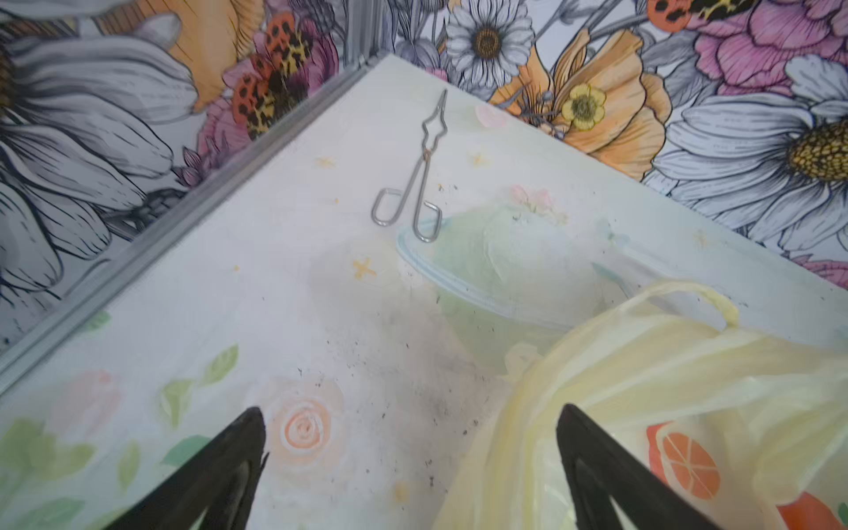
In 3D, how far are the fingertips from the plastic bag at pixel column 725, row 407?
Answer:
roughly 20.5 cm
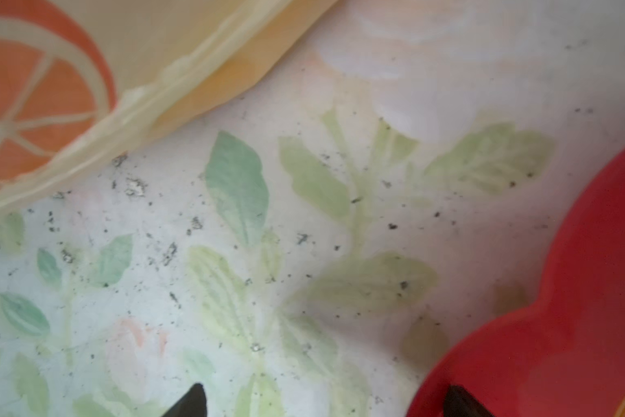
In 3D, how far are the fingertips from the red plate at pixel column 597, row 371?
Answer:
roughly 10.8 cm
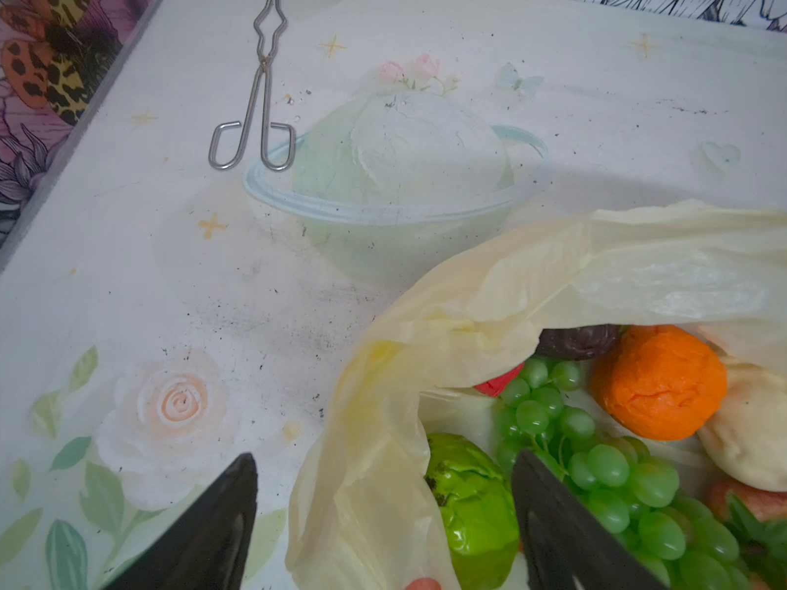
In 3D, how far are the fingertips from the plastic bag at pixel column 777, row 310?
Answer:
roughly 20.5 cm
